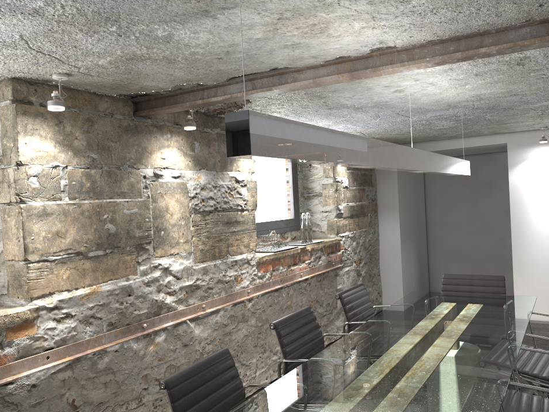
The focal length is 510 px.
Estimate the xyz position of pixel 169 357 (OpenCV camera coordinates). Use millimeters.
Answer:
(-658, 945, 3203)

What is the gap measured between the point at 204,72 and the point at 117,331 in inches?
57.8

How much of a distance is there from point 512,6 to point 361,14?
0.52 metres

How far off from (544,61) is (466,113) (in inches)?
64.3

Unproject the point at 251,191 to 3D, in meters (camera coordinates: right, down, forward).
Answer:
(-0.18, -0.12, 4.08)

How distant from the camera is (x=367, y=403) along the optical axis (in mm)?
1997

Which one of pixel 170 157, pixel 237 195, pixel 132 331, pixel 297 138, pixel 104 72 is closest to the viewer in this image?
pixel 297 138

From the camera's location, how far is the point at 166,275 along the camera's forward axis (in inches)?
127

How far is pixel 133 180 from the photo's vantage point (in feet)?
9.85

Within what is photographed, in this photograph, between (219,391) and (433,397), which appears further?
(219,391)

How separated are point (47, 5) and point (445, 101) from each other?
283 centimetres

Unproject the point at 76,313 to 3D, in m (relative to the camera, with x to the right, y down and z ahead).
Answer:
(-1.01, 0.55, 2.61)

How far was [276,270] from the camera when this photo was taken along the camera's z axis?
4.39 meters

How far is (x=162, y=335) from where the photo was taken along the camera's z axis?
10.4 ft

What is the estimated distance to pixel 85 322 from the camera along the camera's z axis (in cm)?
266

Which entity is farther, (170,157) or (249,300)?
(249,300)

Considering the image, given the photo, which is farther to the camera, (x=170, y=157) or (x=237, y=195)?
(x=237, y=195)

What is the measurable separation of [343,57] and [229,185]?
1.67m

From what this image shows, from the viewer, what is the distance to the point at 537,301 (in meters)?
5.85

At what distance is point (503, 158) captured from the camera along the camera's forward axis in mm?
7233

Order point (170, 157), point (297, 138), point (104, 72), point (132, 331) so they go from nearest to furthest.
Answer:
point (297, 138) → point (104, 72) → point (132, 331) → point (170, 157)

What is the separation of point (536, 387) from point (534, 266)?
13.5 ft

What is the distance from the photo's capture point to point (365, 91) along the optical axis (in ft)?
10.4
